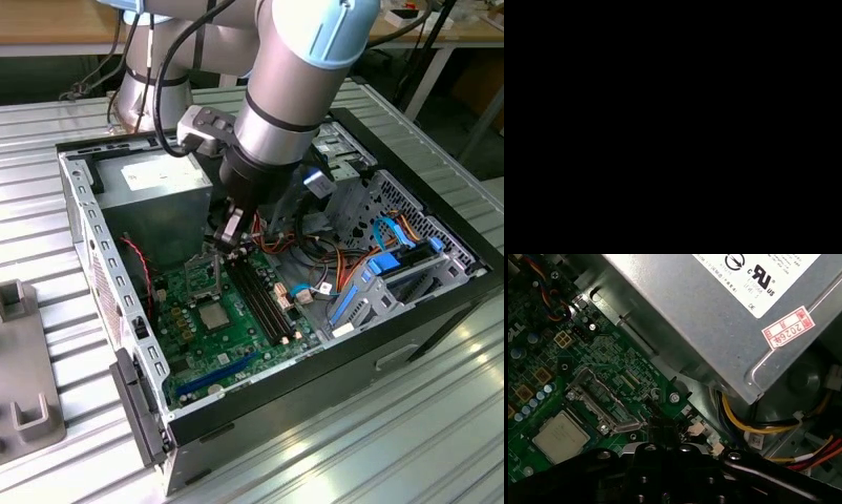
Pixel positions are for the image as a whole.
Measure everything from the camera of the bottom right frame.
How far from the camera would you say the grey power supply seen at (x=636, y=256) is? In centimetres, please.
8.1
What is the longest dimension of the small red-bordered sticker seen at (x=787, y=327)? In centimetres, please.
1.5
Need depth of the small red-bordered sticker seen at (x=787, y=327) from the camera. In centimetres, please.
8.2
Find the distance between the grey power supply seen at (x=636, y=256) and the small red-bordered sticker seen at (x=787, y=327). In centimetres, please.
4.8
